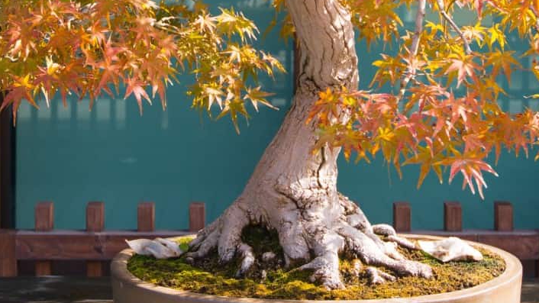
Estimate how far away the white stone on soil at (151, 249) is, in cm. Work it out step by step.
Opposite edges: (129, 248), (181, 248)
Physical span ~ 10.3 cm
Span in pixels = 181 - 129 = 52 px
Focal length ~ 990 px
Depth = focal length * physical span / span in pixels = 990 * 10.3 / 52 = 196.1 cm
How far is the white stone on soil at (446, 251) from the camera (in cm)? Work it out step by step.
Opposite edges: (417, 243), (483, 257)
Physical span ~ 13.2 cm
Span in pixels = sqrt((483 - 417)**2 + (257 - 243)**2) = 67 px
Depth = focal length * physical span / span in pixels = 990 * 13.2 / 67 = 195.0 cm
